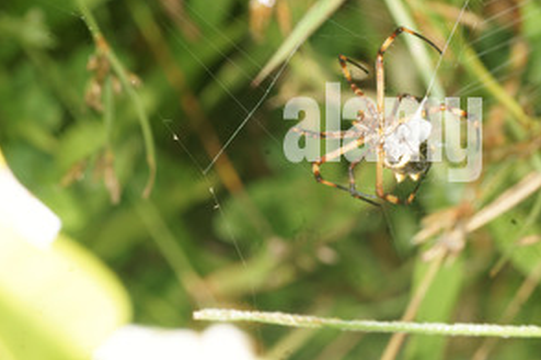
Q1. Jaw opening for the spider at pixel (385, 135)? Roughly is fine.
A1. About 4 cm

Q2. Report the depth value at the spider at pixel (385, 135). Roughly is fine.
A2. About 24 cm

